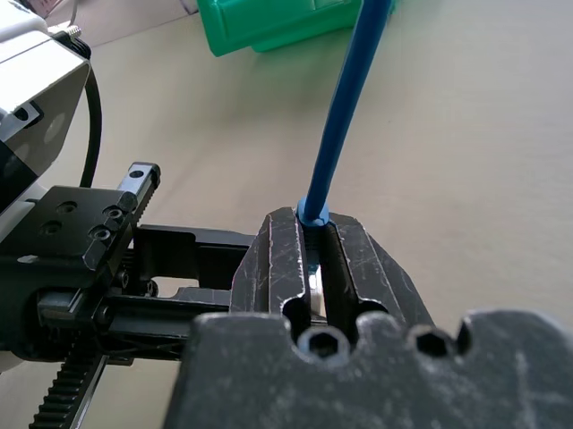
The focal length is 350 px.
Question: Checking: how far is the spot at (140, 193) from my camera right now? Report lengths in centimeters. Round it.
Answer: 12cm

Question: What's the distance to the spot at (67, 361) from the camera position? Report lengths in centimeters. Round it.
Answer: 10cm

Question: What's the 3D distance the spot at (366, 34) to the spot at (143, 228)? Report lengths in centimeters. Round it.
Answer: 9cm

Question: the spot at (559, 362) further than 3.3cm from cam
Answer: yes

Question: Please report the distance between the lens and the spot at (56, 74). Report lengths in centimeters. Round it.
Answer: 8cm

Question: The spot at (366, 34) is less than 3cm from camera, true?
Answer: no

